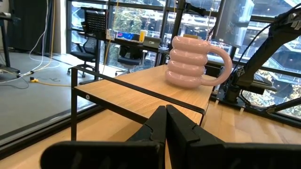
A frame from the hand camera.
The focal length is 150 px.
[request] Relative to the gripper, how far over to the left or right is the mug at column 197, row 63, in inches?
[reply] Maybe 3.2 in to the right.
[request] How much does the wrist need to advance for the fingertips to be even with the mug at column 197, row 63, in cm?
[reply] 20.9 cm.
